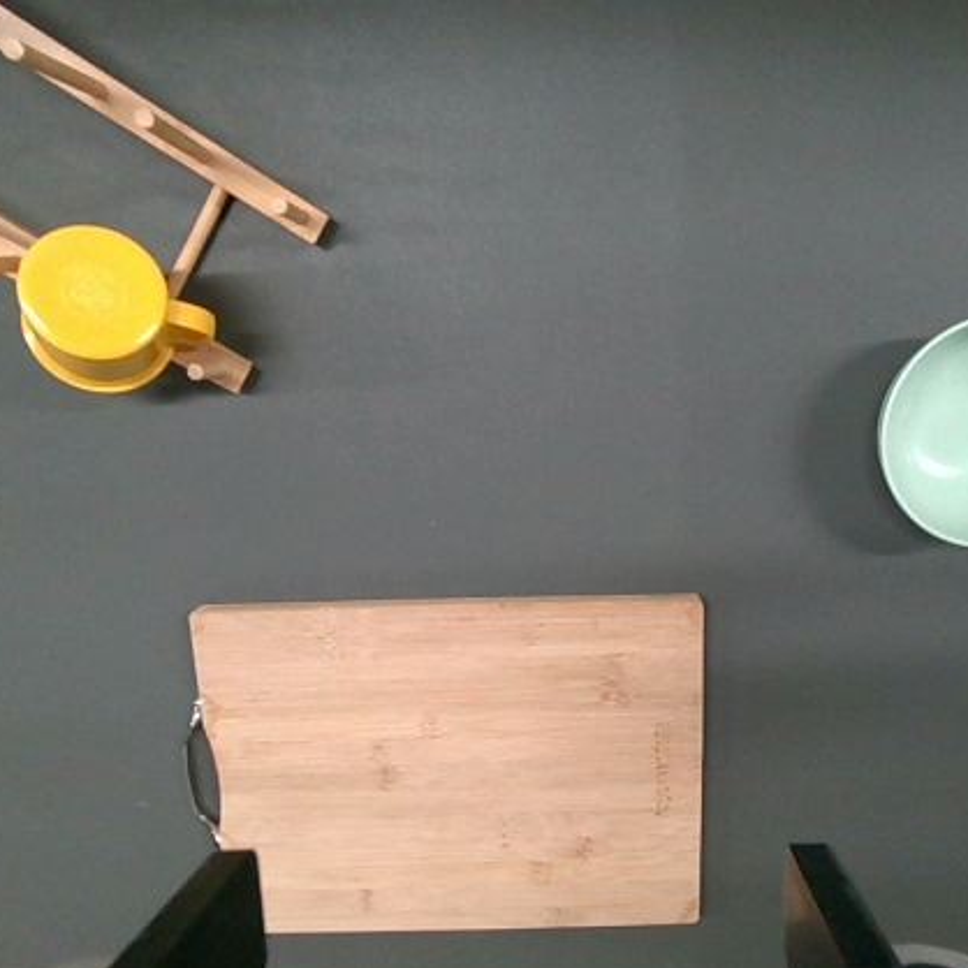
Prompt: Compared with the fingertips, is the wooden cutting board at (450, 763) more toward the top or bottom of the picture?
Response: top

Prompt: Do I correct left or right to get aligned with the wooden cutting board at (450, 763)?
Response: left

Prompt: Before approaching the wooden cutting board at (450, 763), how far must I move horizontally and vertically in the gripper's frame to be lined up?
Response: left: 8.0 centimeters, down: 10.8 centimeters

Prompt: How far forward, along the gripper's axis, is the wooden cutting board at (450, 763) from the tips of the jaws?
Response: 42.8 centimeters

